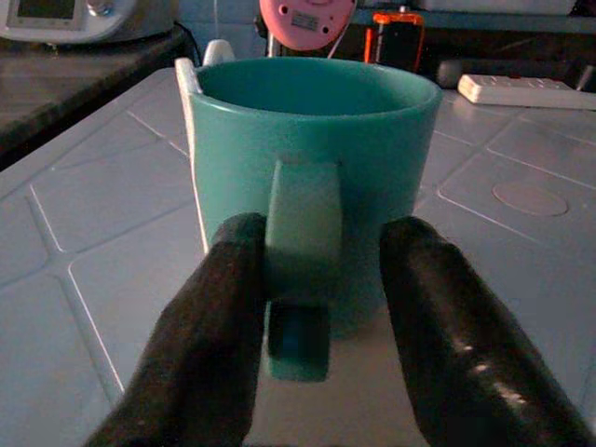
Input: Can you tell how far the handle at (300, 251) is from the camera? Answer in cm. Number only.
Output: 7.7
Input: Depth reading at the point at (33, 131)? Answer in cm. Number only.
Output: 35.1
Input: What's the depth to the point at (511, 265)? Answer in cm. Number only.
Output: 18.8
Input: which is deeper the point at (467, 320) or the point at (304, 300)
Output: point at (304, 300)
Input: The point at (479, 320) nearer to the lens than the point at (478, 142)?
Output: Yes
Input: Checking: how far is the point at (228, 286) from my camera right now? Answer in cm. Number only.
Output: 6.9
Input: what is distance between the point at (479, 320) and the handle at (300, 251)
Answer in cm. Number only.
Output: 3.5
